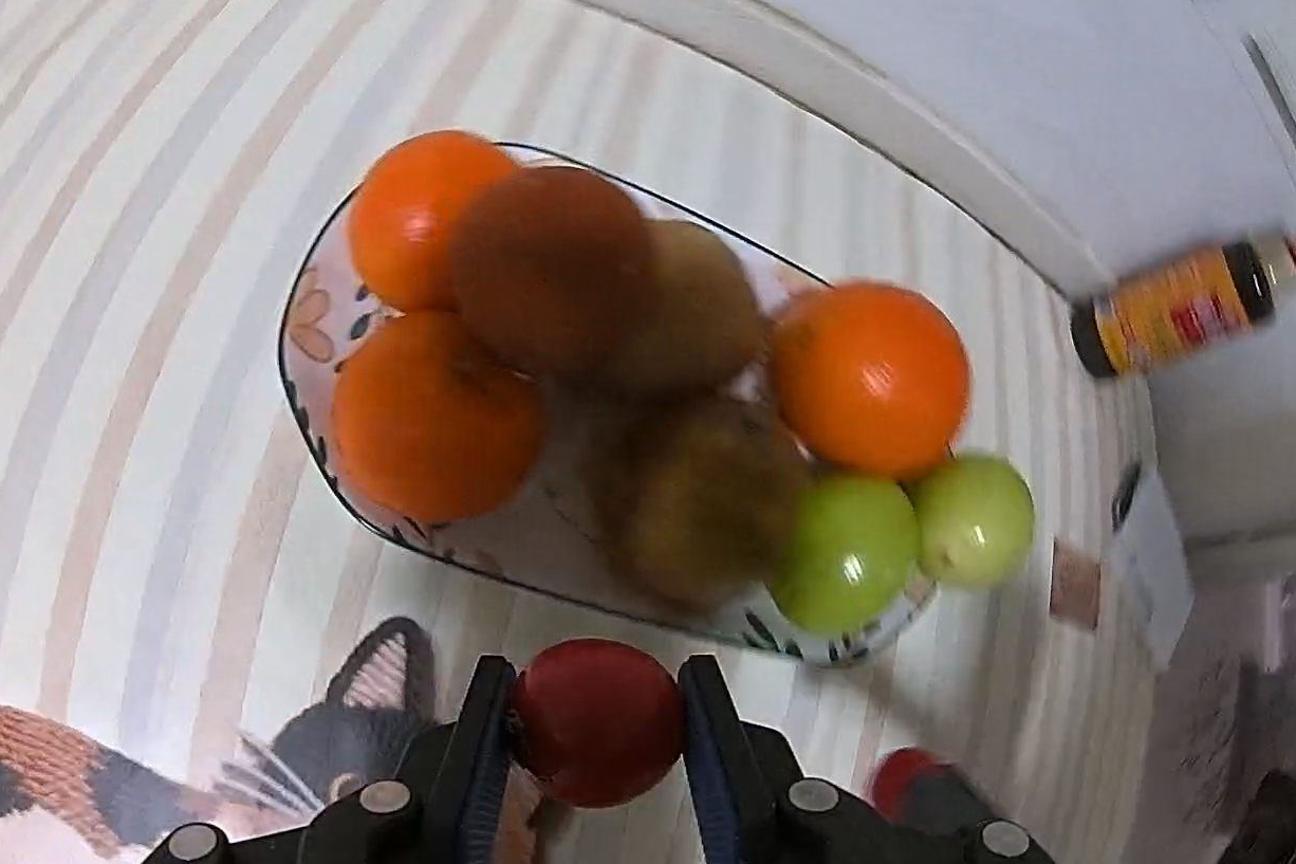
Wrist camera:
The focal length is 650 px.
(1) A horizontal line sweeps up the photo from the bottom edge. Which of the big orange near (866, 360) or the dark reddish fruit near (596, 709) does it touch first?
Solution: the dark reddish fruit
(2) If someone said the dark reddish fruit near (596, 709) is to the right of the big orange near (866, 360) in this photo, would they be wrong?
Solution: yes
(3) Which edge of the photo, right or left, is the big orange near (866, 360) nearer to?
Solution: right
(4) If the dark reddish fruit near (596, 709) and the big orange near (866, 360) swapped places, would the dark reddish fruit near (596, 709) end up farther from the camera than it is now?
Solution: yes
